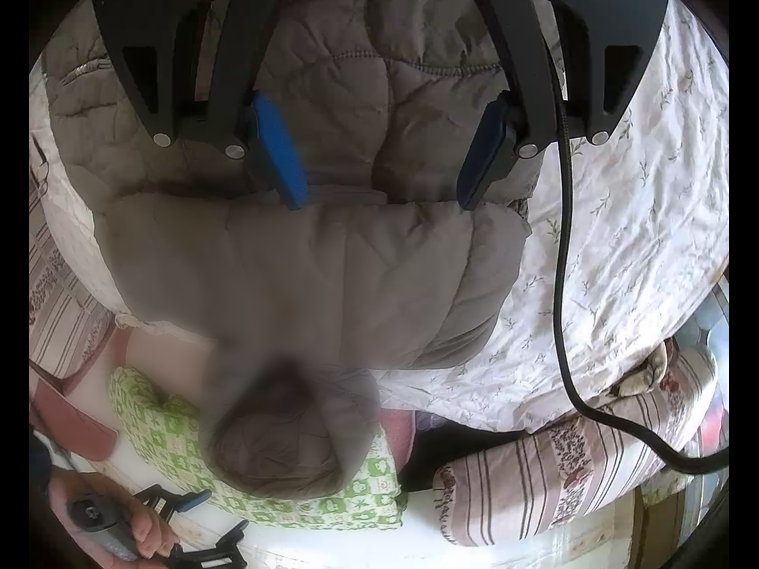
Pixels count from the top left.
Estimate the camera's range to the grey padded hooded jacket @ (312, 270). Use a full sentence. The picture puts the grey padded hooded jacket @ (312, 270) at a depth of 16 cm.
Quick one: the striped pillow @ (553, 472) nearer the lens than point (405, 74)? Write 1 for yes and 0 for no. 0
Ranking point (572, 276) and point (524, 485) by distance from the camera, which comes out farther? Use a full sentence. Seen from the camera, of point (572, 276) and point (524, 485) the further one is point (524, 485).
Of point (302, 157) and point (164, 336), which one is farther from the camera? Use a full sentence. When point (164, 336) and point (302, 157) are compared by camera distance, the farther is point (164, 336).
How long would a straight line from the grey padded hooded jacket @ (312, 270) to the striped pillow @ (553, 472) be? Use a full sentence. The direct distance between the grey padded hooded jacket @ (312, 270) and the striped pillow @ (553, 472) works out to 52 cm.
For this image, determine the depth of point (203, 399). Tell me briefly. From the lens, point (203, 399) is about 31 cm away.
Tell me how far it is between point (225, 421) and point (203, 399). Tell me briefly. Between point (225, 421) and point (203, 399), the distance is 5 cm.
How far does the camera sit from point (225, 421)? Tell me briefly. The range from the camera to point (225, 421) is 31 cm.
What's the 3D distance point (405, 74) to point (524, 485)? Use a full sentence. Taking depth into account, point (405, 74) and point (524, 485) are 57 cm apart.
